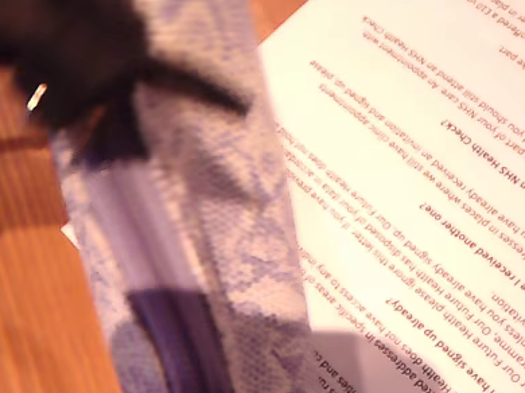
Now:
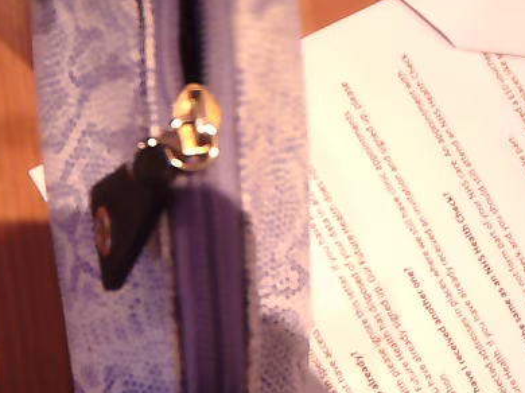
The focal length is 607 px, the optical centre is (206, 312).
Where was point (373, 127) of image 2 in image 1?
[350, 88]
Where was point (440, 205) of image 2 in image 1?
[441, 134]
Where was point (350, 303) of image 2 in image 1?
[371, 254]
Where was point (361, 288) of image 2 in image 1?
[378, 237]
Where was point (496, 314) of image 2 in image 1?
out of view
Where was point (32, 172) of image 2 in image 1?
[63, 229]
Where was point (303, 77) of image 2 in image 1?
[271, 72]
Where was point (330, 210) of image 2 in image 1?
[327, 175]
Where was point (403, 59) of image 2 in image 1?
[364, 21]
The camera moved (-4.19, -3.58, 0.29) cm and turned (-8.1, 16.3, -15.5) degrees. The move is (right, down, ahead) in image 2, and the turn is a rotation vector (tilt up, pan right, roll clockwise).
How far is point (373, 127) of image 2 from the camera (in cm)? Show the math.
Match in image 1: (350, 88)
Lens distortion: small
Corrected for the turn = (350, 88) rotated by (8.1, -16.3, 15.5) degrees = (247, 22)
Shift in x = 247 - 373 = -126 px
Pixels from centre = 247 - 206 = 41 px
Depth = (focal length * move right - pixels from centre * move ahead) / shift = (607 * (-4.19) - 41 * 0.29) / (-126) = (-2543.33 - 11.89) / (-126) = -2555.22 / (-126) = 20.3 cm
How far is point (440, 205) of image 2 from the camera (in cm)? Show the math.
Match in image 1: (441, 134)
Lens distortion: small
Corrected for the turn = (441, 134) rotated by (8.1, -16.3, 15.5) degrees = (313, 100)
Shift in x = 313 - 440 = -127 px
Pixels from centre = 313 - 206 = 107 px
Depth = (focal length * move right - pixels from centre * move ahead) / shift = (607 * (-4.19) - 107 * 0.29) / (-127) = (-2543.33 - 31.03) / (-127) = -2574.36 / (-127) = 20.3 cm
